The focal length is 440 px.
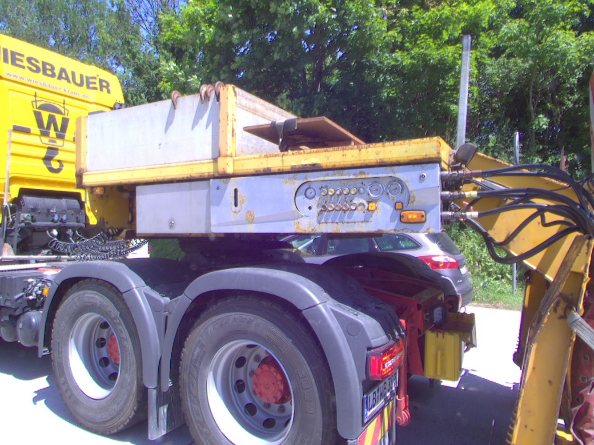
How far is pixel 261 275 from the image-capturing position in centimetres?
409

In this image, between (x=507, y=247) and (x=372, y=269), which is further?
(x=372, y=269)

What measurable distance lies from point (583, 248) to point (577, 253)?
0.36ft

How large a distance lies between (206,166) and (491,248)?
4.96 ft

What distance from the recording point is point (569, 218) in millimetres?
1897

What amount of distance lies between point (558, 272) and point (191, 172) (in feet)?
6.43

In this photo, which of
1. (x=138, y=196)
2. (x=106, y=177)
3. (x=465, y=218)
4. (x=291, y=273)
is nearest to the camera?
(x=465, y=218)

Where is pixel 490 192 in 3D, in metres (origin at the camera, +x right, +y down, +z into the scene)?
(0.96, -0.14, 2.25)

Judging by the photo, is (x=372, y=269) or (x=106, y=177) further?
(x=372, y=269)

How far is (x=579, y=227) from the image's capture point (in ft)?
7.04

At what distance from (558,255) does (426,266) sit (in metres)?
2.34

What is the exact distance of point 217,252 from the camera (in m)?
3.51

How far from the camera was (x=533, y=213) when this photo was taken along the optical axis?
222 centimetres

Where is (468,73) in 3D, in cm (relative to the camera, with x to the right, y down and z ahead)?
(89, -75, 232)

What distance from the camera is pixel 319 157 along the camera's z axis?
2.14 metres

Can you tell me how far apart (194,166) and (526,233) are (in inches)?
70.9

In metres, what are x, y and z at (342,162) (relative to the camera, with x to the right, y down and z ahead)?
(0.22, -0.28, 2.11)

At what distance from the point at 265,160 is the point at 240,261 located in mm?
2010

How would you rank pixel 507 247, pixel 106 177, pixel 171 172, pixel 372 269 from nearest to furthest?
pixel 507 247, pixel 171 172, pixel 106 177, pixel 372 269

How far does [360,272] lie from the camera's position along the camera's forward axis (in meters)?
3.77

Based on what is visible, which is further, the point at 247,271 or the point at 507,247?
the point at 247,271

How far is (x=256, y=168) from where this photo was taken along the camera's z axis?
7.56 feet

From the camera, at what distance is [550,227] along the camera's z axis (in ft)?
7.25
